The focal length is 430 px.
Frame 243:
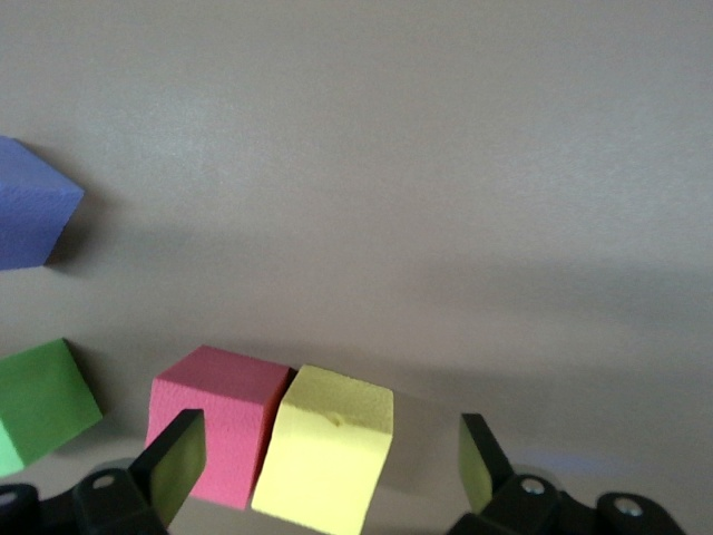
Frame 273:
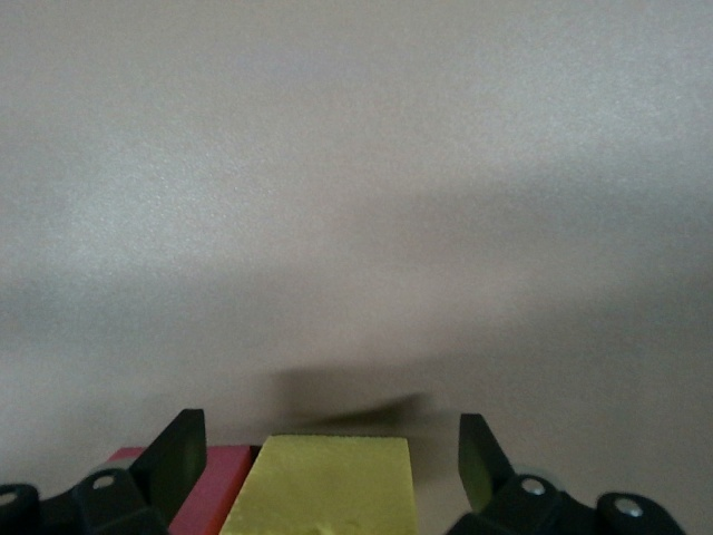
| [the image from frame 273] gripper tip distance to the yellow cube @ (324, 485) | 0.02 meters |
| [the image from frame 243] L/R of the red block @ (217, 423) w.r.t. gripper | left |
